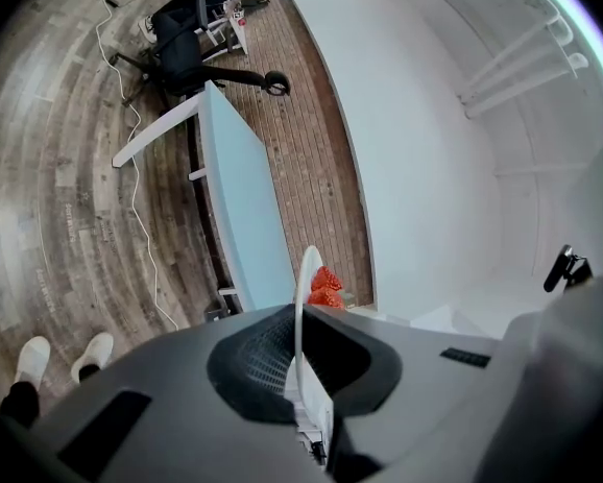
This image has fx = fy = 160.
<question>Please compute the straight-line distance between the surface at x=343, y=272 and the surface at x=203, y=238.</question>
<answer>Straight line: 1256 mm.</answer>
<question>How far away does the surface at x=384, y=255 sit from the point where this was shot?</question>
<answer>The surface at x=384, y=255 sits about 1137 mm away.</answer>
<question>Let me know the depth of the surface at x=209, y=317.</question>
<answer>1109 mm or so.</answer>
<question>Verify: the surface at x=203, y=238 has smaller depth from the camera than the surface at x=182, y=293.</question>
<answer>No</answer>
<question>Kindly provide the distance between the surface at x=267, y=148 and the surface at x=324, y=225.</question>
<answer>About 785 mm.</answer>
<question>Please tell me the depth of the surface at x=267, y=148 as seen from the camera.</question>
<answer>About 1133 mm from the camera.</answer>
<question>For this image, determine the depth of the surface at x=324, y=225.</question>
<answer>Roughly 1242 mm from the viewpoint.</answer>
